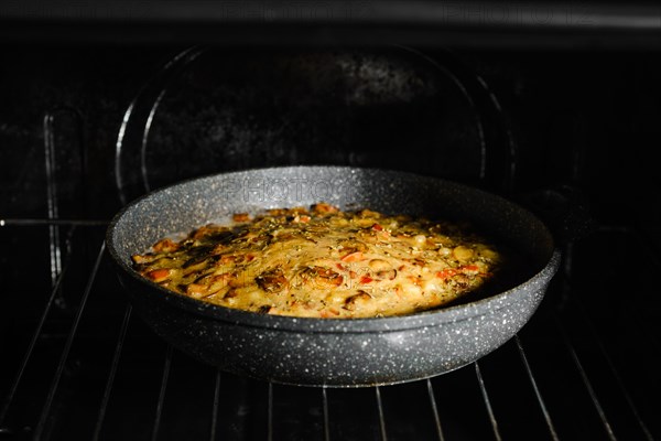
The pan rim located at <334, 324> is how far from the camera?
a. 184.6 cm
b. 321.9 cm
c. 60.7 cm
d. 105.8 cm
c. 60.7 cm
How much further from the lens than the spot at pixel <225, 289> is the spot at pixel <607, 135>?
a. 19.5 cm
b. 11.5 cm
a. 19.5 cm
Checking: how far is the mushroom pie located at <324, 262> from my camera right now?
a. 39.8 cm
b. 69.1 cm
b. 69.1 cm
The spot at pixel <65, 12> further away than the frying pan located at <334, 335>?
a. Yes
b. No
b. No
